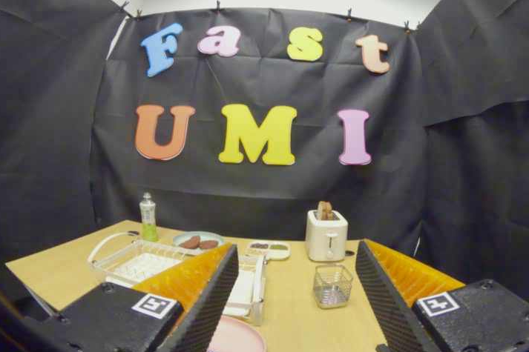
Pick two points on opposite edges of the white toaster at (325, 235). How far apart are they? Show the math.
True span ~ 13.2 cm
Opposite edges: (305, 235), (346, 236)
Apparent span = sqrt((346 - 305)**2 + (236 - 235)**2) = 41 px
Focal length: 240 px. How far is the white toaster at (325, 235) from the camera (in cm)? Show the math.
Depth = focal length * true span / apparent span = 240 * 13.2 / 41 = 77.3 cm
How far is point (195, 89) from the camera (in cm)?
106.2
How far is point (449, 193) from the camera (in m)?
0.907
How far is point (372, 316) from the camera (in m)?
0.376
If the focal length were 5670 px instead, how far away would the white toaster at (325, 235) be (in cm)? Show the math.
Depth = focal length * true span / apparent span = 5670 * 13.2 / 41 = 1825.5 cm
